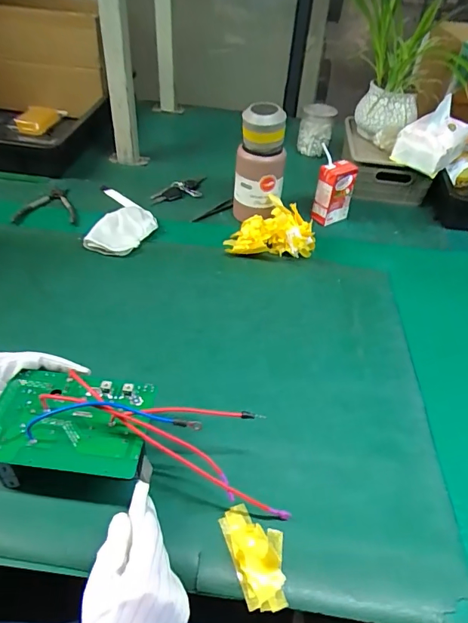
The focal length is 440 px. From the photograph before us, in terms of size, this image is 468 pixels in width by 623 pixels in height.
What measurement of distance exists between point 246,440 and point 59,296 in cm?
37.6

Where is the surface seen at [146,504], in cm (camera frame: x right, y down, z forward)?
(-7.9, 17.4, 39.5)

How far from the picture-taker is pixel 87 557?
396 millimetres

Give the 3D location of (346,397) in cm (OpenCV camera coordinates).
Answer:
(14.3, 10.8, 55.2)

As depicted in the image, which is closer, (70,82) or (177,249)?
(177,249)

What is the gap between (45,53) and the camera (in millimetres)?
928

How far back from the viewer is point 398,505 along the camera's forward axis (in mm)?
454

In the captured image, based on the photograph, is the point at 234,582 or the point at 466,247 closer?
the point at 234,582

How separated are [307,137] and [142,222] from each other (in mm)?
460

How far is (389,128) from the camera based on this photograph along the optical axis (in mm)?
855

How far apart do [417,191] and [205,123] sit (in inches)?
20.00

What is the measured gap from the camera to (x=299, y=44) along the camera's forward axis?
1128mm

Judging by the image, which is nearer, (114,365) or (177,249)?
(114,365)

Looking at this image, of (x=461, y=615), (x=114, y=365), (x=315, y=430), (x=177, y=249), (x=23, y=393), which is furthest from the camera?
(x=177, y=249)

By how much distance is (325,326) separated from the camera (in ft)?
2.10

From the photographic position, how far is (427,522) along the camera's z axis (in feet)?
1.45

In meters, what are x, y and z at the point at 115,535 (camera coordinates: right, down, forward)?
(-0.103, 0.195, 0.380)

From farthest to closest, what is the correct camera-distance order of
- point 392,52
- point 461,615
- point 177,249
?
point 392,52 > point 177,249 > point 461,615

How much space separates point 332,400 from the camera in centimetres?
54.9

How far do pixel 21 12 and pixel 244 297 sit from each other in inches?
29.20

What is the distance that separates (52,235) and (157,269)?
7.48 inches

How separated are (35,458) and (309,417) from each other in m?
0.30

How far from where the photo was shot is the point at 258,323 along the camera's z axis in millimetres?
639
